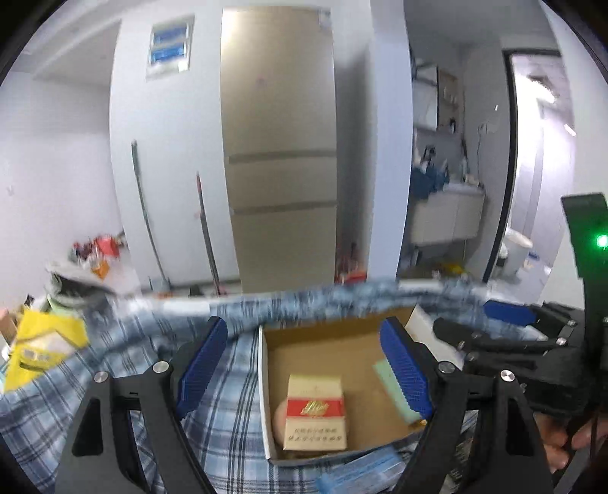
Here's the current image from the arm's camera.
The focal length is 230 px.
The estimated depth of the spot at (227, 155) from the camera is 93.1 centimeters.
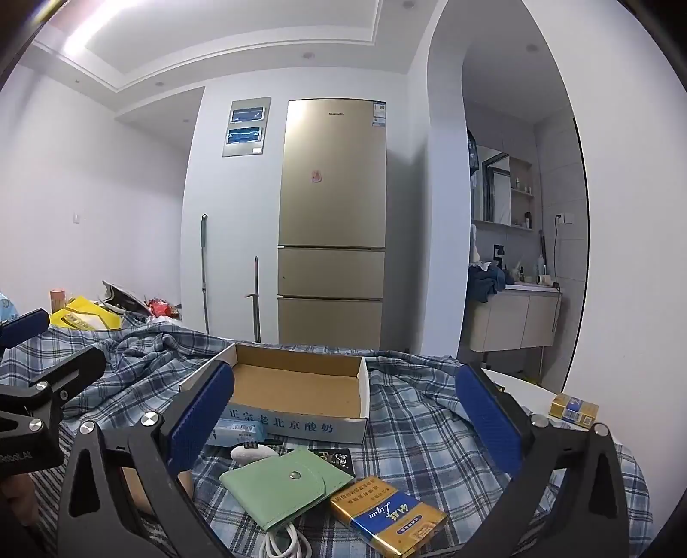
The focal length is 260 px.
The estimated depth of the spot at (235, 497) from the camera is 14.6 centimeters.
